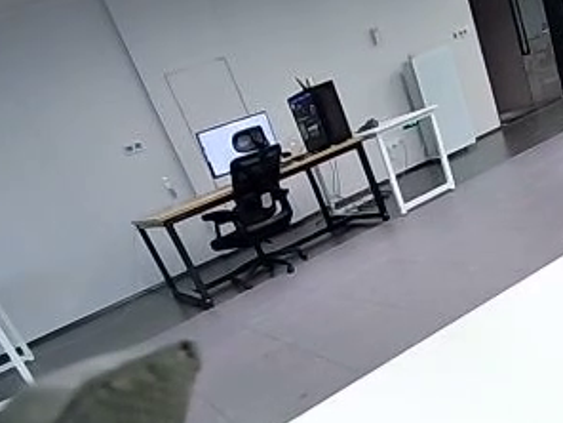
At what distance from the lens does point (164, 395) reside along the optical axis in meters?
0.086

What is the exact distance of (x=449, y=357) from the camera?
0.464m

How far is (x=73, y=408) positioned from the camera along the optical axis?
6.5 centimetres

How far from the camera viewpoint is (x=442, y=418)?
38.3cm

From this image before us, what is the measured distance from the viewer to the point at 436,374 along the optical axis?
0.444m
